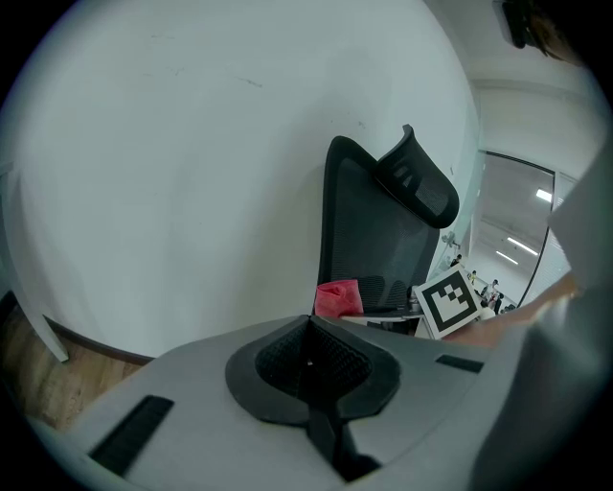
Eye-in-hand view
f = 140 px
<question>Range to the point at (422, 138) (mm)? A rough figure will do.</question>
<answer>420 mm</answer>
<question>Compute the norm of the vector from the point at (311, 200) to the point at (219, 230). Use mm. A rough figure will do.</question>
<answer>201 mm</answer>
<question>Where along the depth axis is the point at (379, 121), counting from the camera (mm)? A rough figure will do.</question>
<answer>320 mm</answer>
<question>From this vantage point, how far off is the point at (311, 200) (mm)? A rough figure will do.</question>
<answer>313 mm</answer>
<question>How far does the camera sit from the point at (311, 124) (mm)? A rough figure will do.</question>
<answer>259 mm</answer>
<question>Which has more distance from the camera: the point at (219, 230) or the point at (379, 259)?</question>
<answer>the point at (379, 259)</answer>
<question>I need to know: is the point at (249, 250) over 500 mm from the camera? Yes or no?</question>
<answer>no</answer>
